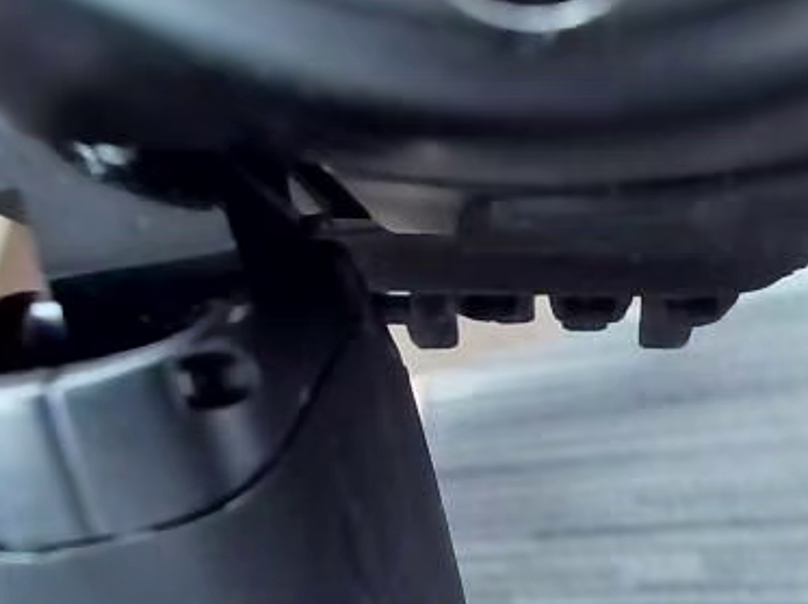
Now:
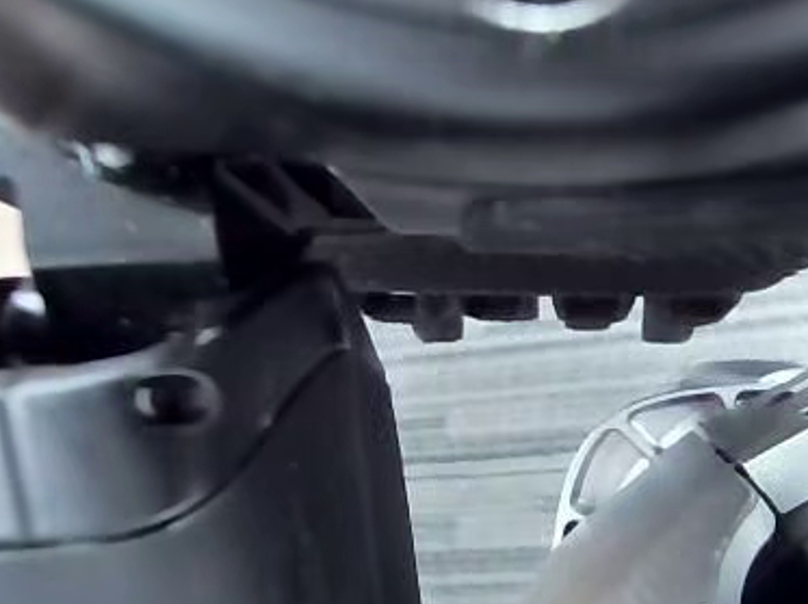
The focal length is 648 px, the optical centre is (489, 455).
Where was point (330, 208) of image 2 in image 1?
on the gripper
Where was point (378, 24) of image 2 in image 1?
moved
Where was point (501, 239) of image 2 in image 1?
on the gripper
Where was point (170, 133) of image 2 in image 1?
on the gripper
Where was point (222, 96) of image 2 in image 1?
on the gripper
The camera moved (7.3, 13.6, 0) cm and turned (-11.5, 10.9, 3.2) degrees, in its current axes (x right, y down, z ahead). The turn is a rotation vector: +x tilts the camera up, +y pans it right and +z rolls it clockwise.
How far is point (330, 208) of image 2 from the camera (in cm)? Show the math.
In image 1: it moves with the camera, so can't triangulate
Depth by eye ~ 6.1 cm
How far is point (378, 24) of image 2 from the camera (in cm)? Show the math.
In image 1: it moved, so can't triangulate
Depth by eye ~ 4.2 cm
